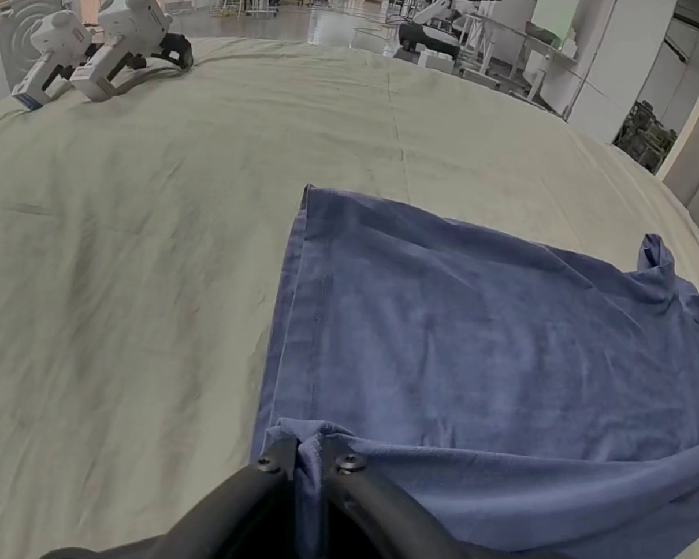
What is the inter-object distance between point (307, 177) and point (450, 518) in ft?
0.877

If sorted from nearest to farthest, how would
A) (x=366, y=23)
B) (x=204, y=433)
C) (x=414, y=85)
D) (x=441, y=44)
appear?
(x=204, y=433) → (x=414, y=85) → (x=441, y=44) → (x=366, y=23)

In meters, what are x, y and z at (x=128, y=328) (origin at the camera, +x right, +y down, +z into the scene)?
(-0.125, 0.027, 0.156)

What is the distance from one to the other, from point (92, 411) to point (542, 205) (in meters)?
0.458

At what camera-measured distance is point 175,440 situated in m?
0.126

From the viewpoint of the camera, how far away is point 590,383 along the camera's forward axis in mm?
201

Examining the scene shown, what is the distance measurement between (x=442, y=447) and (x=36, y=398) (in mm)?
224

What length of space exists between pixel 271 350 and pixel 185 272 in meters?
0.078

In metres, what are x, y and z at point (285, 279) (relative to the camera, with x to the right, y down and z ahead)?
(-0.039, 0.000, 0.199)

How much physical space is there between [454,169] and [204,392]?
0.333 meters

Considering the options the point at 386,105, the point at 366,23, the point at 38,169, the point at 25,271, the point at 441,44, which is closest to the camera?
the point at 25,271

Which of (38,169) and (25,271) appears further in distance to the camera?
(38,169)

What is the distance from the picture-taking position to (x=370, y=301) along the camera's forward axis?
202 millimetres

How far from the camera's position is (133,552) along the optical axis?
0.143ft

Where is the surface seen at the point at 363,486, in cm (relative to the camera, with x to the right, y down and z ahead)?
(0.5, 5.3, 7.3)

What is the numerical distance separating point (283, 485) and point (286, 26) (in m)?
4.766

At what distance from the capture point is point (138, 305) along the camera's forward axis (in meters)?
0.166

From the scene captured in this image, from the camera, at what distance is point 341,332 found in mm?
184

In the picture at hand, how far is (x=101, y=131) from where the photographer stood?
291 millimetres

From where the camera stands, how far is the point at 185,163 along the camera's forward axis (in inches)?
10.40

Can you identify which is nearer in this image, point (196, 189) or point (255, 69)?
point (196, 189)

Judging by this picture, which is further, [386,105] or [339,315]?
[386,105]

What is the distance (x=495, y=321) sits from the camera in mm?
215
